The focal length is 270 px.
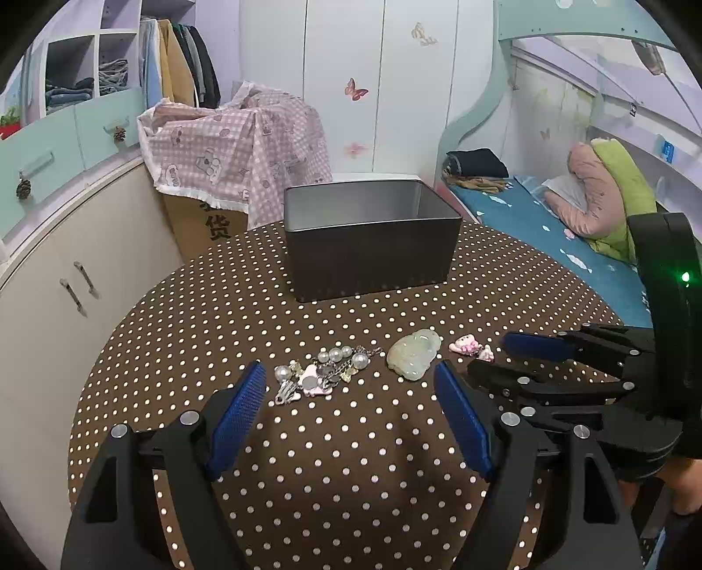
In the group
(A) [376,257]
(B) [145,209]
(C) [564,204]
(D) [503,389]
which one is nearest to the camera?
(D) [503,389]

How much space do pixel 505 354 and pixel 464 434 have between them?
0.136 m

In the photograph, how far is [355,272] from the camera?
0.218 metres

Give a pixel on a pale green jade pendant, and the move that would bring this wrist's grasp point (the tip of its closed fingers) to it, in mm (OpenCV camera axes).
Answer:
[415,353], offset (44, 6, 48)

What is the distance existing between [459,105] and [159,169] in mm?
1504

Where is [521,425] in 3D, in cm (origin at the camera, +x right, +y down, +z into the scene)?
(5.2, 4.1, 6.4)

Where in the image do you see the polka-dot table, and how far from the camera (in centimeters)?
(351, 461), 13.3 centimeters

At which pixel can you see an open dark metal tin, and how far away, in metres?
(369, 239), 0.199 metres

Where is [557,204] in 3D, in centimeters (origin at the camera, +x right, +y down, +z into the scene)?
(111.3, -47.7, 109.5)

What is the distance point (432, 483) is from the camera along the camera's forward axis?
0.121 meters

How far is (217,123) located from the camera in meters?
0.627

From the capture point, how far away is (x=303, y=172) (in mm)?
1046

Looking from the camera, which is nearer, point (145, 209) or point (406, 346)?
point (406, 346)

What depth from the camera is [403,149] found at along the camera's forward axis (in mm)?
1398

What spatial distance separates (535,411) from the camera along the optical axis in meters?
0.095

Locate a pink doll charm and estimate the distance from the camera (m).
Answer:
[472,347], 0.185 m

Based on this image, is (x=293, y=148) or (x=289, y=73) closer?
(x=293, y=148)

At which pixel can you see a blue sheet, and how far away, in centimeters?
(571, 246), 90.6 centimeters

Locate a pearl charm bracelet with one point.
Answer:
(323, 368)

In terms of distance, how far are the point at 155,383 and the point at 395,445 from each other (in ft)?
0.584

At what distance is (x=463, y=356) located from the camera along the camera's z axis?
0.614ft

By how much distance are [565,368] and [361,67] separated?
1.543 m

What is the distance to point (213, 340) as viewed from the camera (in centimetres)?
19.5
